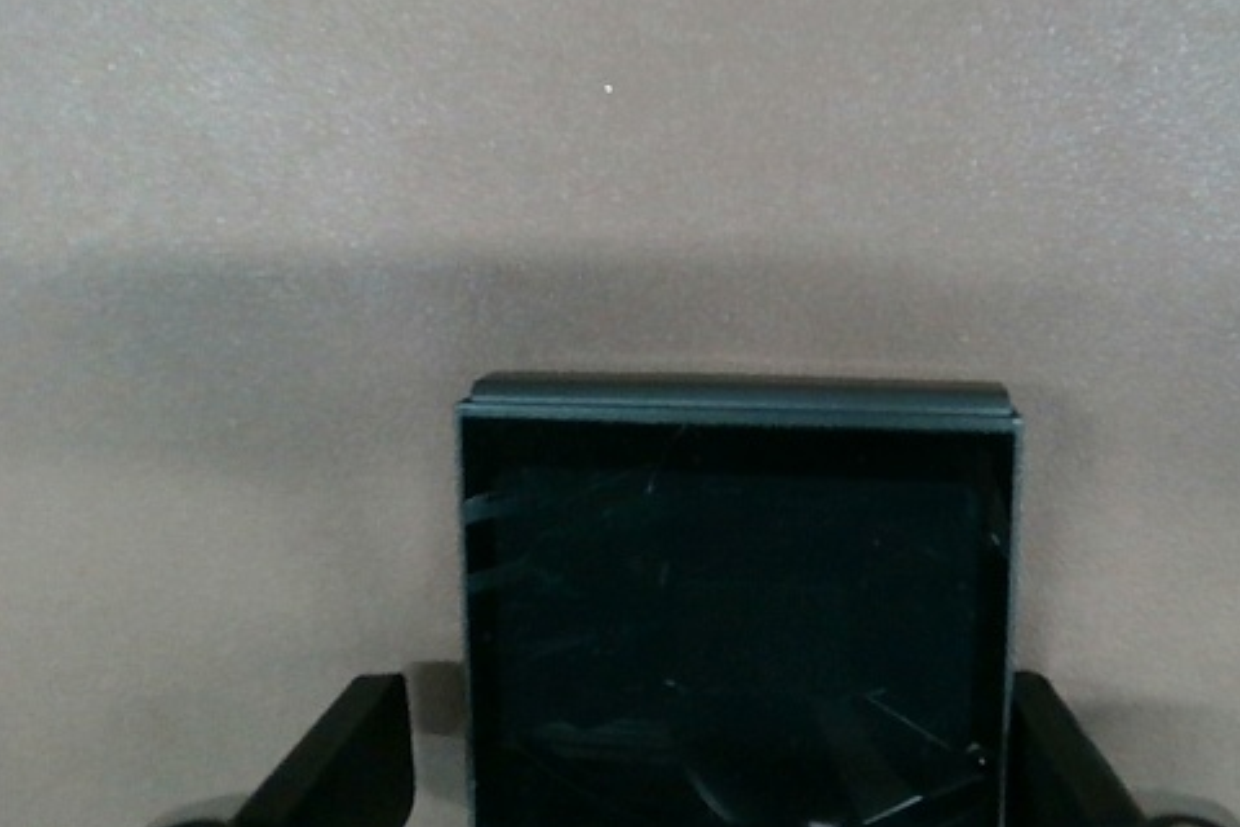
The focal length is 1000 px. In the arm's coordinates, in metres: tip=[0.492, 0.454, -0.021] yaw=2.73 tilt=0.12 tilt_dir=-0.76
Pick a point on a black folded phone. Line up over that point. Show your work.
Black folded phone: pixel (734, 606)
Going straight down, the gripper lands at: (704, 688)
Offset right in the image ≈ 0.011 m
Offset up in the image ≈ 0.025 m
Image right, in the arm's axes = (cos(yaw), sin(yaw)) = (cos(2.73), sin(2.73)) = (-0.916, 0.400)
Image up, in the arm's axes = (-sin(yaw), cos(yaw)) = (-0.400, -0.916)
Move = offset right × image right + offset up × image up = 0.011 × (-0.916, 0.400) + 0.025 × (-0.400, -0.916) = (-0.020, -0.019) m
New position = tip + move = (0.492, 0.454) + (-0.020, -0.019) = (0.472, 0.435) m
Distance to move = √((-0.020)² + (-0.019)²) = 0.028 m
Lined up before the move (within 0.02 m)? 0.028 ≥ 0.02, so no
